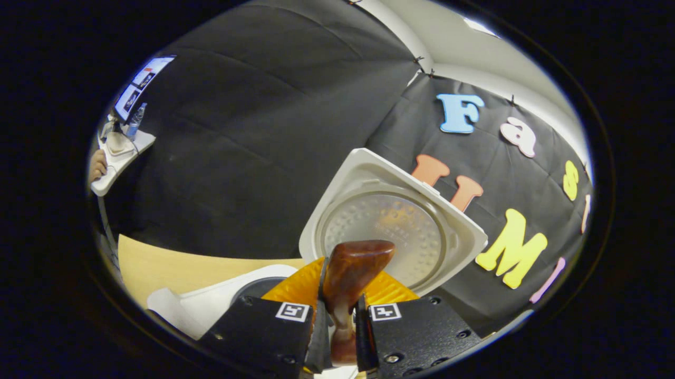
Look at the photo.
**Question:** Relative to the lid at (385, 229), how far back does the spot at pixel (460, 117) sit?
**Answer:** 40.6 cm

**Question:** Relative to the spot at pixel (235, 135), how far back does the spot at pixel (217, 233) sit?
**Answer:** 12.4 cm

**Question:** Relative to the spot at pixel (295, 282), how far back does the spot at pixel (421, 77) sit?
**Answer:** 63.9 cm

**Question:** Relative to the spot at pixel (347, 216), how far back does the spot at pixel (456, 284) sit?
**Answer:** 22.6 cm

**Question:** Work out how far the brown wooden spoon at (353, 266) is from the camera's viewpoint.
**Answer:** 7.0 cm

